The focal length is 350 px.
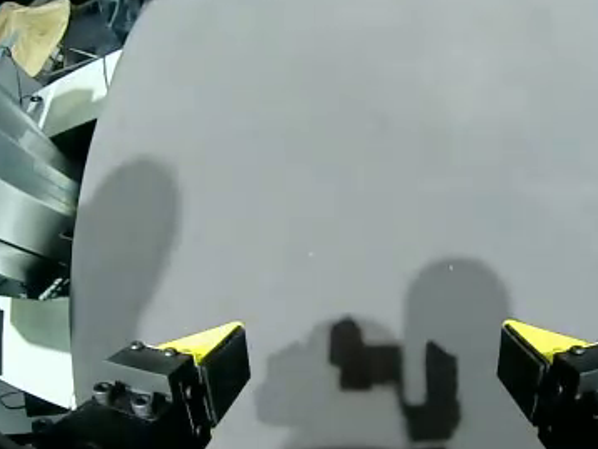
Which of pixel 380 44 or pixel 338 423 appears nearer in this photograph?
pixel 338 423

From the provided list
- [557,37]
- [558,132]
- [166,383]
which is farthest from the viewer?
[557,37]

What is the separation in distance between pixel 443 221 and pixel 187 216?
8.06 inches

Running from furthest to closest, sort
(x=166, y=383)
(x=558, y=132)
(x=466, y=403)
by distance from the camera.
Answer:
1. (x=558, y=132)
2. (x=466, y=403)
3. (x=166, y=383)

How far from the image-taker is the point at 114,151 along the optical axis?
13.48 inches

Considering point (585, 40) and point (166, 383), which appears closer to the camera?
point (166, 383)

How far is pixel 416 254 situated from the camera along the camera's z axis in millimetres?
236

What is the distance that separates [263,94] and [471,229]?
215mm

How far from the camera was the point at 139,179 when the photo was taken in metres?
0.32

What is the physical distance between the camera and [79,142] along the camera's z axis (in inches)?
28.74

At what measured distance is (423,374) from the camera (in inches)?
8.31

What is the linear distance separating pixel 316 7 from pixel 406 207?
24.8 centimetres

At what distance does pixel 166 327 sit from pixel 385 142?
0.23 metres

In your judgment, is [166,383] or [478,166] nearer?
[166,383]

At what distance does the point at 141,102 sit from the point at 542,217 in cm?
40.5

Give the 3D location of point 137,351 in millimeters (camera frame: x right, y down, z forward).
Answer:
(-44, 33, 82)

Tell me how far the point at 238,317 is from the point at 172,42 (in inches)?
12.94

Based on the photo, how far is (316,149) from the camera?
0.28 m

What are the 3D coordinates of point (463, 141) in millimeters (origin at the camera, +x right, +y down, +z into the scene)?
(127, -65, 250)

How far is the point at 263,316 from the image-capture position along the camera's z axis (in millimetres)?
252

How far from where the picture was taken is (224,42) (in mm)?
349

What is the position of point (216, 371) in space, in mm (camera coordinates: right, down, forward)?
(-25, 42, 94)

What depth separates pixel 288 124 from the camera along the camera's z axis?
0.29 metres
